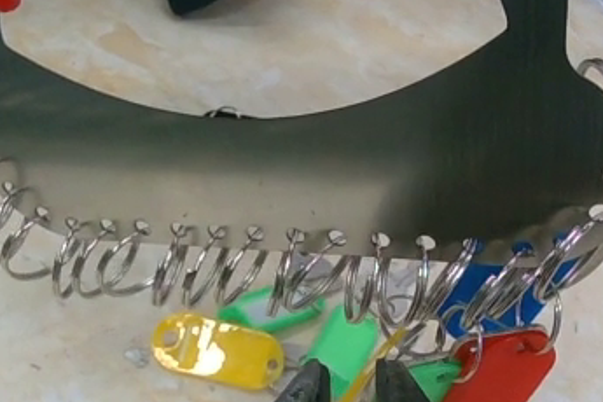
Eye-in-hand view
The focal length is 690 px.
If the gripper is at the image centre, which way, left or right, must it move in the image to get away from the green key at (437, 374)?
=> left
If the robot visits the yellow key at (196, 346) first and then the green key at (437, 374), which way does it travel between them, right or left?
=> right
Moving the green key at (437, 374) and the yellow key at (196, 346) only sideways so that one eclipses the other as seen from the camera, which does the eclipsing, the yellow key at (196, 346) or the green key at (437, 374)?
=> the green key
Using a heat-style depth colormap where near is light and far is dark, would the yellow key at (196, 346) or the green key at (437, 374) be the lighter patch? Answer the yellow key at (196, 346) or the green key at (437, 374).
=> the green key
